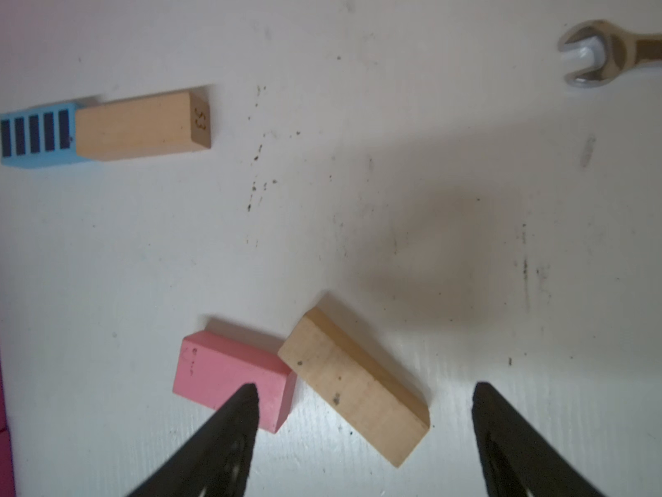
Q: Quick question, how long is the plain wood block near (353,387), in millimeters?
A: About 75 millimeters.
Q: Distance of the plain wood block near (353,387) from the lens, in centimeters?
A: About 13.3 centimeters.
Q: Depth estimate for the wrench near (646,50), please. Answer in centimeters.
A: About 12.4 centimeters.
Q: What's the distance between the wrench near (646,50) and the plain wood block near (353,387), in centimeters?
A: About 19.5 centimeters.
